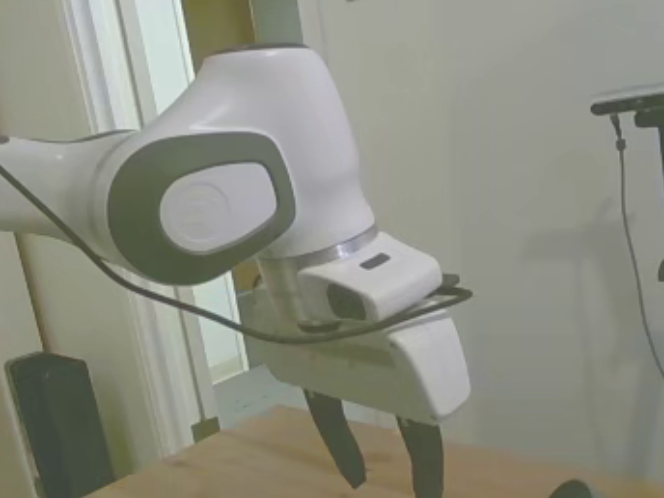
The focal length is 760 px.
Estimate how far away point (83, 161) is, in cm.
50.0
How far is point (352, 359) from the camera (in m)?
0.534
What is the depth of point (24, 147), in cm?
49.1
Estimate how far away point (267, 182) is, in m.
0.447
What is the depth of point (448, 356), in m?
0.491
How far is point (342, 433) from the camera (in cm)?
61.9
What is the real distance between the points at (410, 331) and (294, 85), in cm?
16.6
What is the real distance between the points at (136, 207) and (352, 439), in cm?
28.5
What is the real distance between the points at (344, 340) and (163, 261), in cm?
15.0
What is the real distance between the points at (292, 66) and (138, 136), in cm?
10.1
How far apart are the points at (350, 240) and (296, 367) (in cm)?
14.1
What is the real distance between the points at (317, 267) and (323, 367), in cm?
10.1
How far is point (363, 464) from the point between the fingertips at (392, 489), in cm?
4.2
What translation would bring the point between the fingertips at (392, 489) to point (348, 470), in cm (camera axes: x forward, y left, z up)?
2.0, 3.7, 1.2
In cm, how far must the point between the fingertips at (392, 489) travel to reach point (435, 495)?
4.9
